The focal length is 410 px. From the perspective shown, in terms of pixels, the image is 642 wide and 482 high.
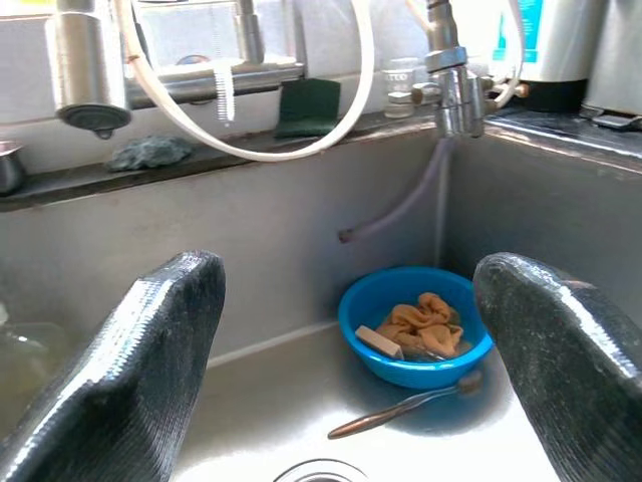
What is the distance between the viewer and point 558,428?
0.230ft

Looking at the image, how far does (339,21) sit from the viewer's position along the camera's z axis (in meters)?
0.412

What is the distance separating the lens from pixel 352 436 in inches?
14.72

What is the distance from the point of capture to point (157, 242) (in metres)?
0.374

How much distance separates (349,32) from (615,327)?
43.0 centimetres

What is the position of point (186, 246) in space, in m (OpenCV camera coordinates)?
(-0.136, 0.006, 0.387)

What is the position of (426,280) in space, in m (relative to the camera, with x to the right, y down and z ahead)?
(0.122, 0.049, 0.479)

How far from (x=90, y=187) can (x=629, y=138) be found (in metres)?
0.443

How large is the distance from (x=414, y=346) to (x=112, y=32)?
38.7 centimetres

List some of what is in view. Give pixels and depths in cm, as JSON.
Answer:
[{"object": "brown spoon", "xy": [401, 410], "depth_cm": 38.7}, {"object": "blue bowl", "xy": [416, 321], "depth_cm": 45.2}]

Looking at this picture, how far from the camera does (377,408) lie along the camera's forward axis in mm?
397

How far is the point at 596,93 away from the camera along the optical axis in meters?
0.357

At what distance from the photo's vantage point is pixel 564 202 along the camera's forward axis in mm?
334

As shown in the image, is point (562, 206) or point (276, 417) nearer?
point (562, 206)

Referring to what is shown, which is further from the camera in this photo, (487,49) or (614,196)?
(487,49)

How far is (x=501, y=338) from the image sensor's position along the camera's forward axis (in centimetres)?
9.0

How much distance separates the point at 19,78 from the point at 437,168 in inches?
16.37

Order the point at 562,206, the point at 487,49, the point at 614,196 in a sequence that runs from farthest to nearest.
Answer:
1. the point at 487,49
2. the point at 562,206
3. the point at 614,196
